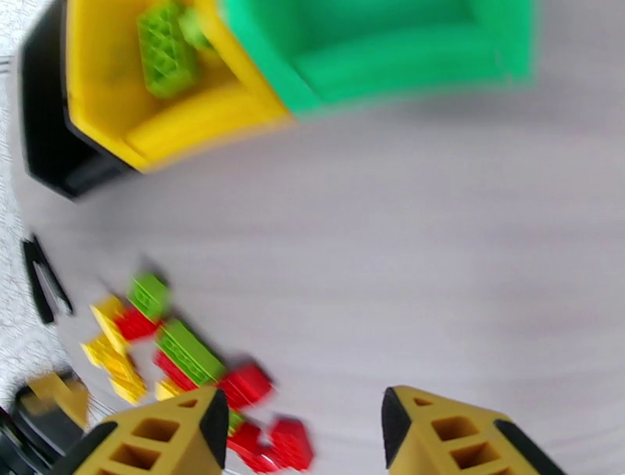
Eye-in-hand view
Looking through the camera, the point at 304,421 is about 27.5 cm away.
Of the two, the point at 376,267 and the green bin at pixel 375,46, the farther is the point at 376,267.
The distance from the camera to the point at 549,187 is 14.4 cm.
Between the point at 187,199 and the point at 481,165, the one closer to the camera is the point at 481,165.
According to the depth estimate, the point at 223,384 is 26.5 cm from the camera.
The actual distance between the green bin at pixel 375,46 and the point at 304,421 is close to 29.7 cm.
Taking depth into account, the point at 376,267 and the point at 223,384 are 17.5 cm apart.
